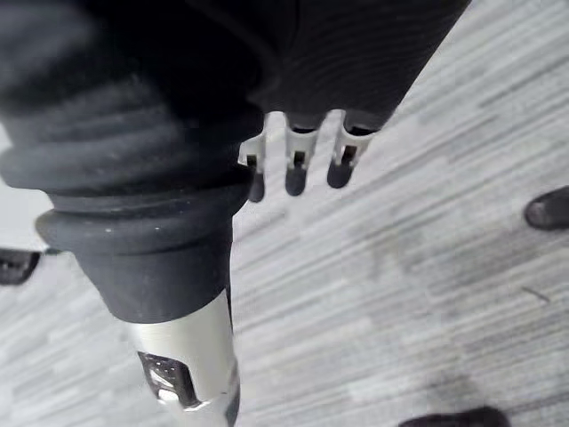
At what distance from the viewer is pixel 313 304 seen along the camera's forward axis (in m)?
0.61

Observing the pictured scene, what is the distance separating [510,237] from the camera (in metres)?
0.48

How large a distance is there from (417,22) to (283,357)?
674 millimetres

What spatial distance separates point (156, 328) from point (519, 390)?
63.8cm

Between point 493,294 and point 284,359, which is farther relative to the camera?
point 284,359

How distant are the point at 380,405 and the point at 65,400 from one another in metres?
1.11

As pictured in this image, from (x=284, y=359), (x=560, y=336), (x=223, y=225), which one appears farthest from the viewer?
(x=284, y=359)

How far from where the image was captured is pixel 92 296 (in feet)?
3.16

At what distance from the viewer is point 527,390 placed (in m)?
0.44

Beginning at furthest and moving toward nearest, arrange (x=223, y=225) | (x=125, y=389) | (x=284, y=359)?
(x=125, y=389) → (x=284, y=359) → (x=223, y=225)

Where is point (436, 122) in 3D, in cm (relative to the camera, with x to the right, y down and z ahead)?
(32.9, -20.9, 55.0)

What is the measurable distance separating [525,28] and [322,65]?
708mm

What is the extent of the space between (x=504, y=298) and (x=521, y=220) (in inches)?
5.61

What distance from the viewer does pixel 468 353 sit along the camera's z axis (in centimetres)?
48.4

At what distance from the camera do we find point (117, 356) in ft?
2.85

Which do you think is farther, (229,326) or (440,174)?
(440,174)

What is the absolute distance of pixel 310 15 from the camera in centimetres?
6.2

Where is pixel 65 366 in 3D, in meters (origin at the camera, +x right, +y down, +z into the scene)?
(-0.785, 0.531, 0.986)

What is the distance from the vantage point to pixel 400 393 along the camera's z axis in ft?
1.71

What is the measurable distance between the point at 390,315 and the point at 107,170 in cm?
59.4

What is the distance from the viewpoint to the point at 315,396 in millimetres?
589

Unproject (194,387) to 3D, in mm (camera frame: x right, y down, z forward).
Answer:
(-22, 44, 71)
